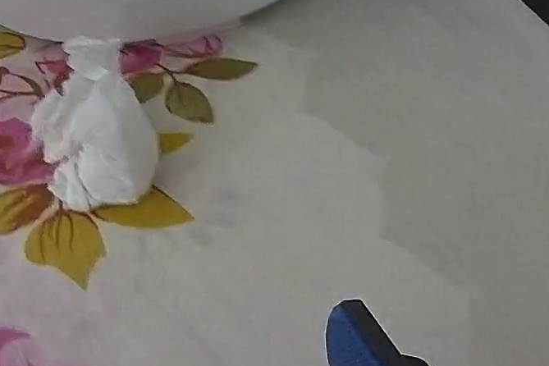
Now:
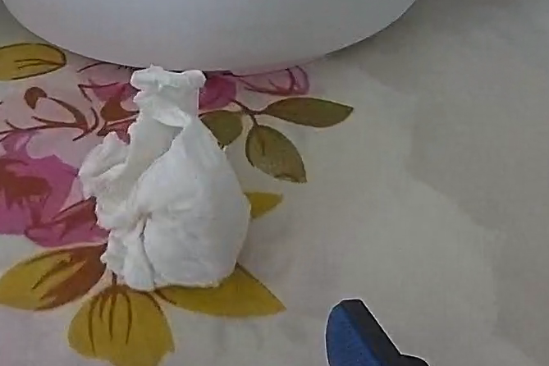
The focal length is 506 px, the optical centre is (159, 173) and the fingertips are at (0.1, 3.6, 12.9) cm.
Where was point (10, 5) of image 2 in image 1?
out of view
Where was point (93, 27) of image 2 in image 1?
[43, 14]
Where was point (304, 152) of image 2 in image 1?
[213, 100]
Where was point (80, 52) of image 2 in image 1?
[35, 36]
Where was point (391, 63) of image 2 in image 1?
[295, 26]
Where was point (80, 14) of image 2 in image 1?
[31, 5]
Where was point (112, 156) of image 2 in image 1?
[53, 107]
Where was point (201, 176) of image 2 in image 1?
[114, 112]
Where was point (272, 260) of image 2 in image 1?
[184, 183]
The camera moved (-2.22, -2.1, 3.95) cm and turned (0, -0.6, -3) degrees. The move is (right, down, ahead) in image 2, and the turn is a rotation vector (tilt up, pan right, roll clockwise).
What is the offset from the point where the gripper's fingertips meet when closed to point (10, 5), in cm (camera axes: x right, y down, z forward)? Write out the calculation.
In image 1: out of view, so can't triangulate
Depth ≈ 19.2 cm
Right of the camera ≈ -6.1 cm
Down from the camera ≈ -6.9 cm
From the fingertips = (right, down, depth) - fingertips = (-6.1, -6.9, 19.2) - (0.1, 3.6, 12.9) = (-6.2, -10.5, 6.3) cm
Between the fingers? no
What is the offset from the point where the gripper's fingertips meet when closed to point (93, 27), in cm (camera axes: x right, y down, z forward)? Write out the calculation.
In image 1: (43, 14)
Lens distortion: too large to triangulate
Depth ≈ 16.6 cm
Right of the camera ≈ -2.2 cm
Down from the camera ≈ -5.0 cm
From the fingertips = (right, down, depth) - fingertips = (-2.2, -5.0, 16.6) - (0.1, 3.6, 12.9) = (-2.3, -8.6, 3.7) cm
Between the fingers? no
